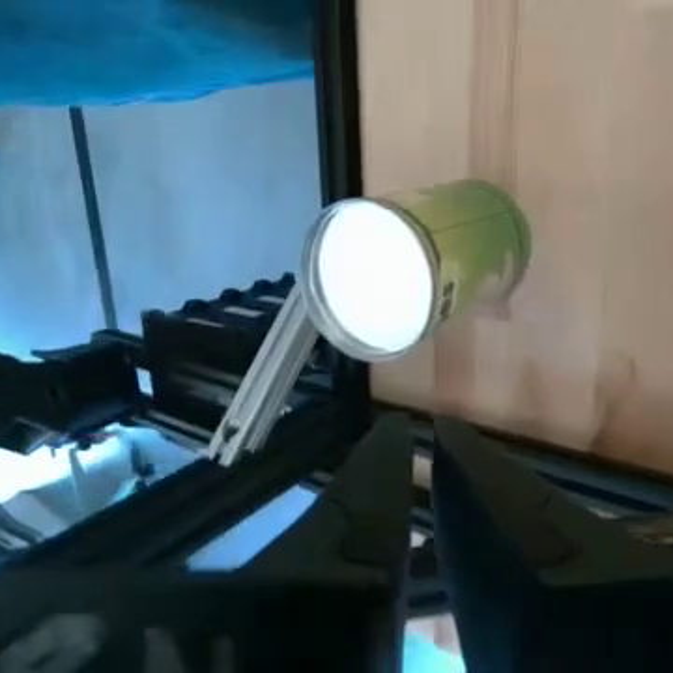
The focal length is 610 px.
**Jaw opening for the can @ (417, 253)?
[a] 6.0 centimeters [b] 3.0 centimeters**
[a]

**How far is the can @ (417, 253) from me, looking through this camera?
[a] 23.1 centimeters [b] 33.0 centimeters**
[a]

